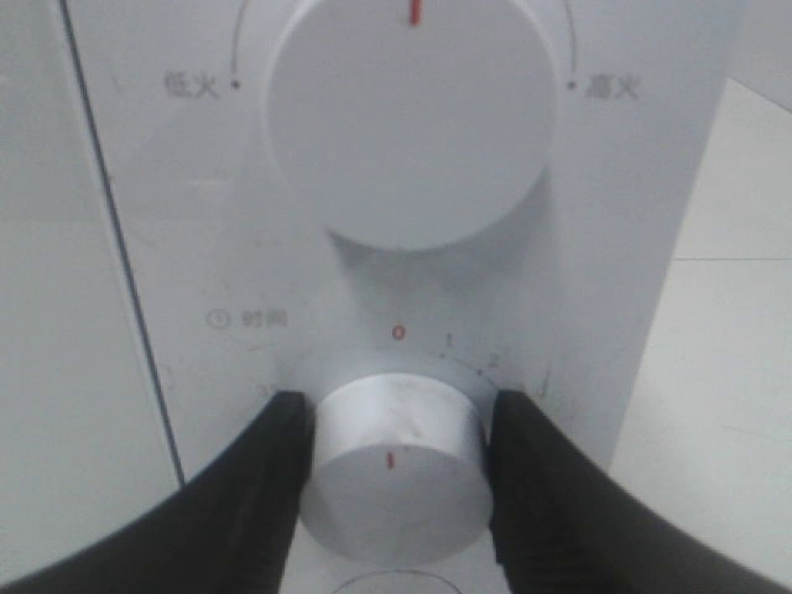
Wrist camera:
(1) Is the timer knob at 394,475 within a radius of 3 cm around the gripper fingertips? (Y/N)
Solution: Y
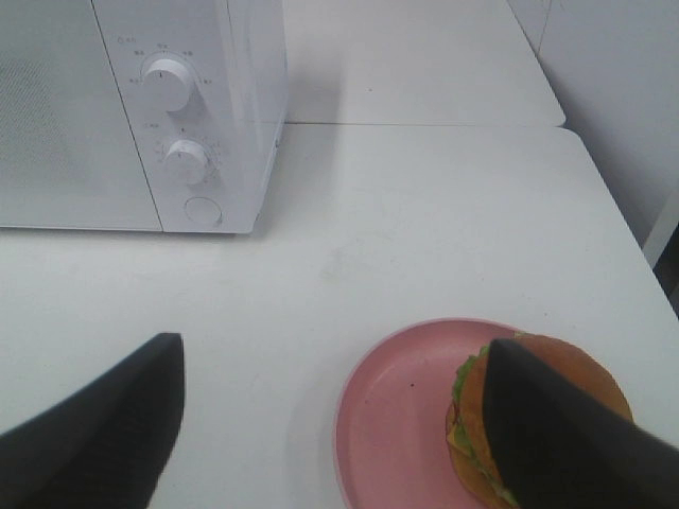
(2) Is the burger at 581,366 within a radius of 39 cm around the gripper fingertips? (Y/N)
Solution: Y
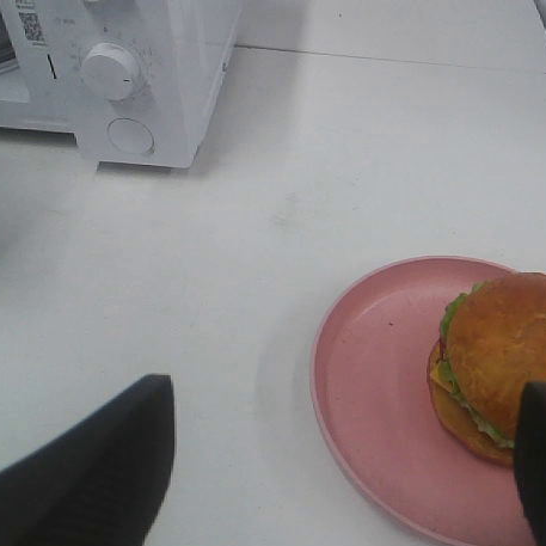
(3) Is the burger within a radius of 50 cm around the gripper fingertips? (Y/N)
Solution: Y
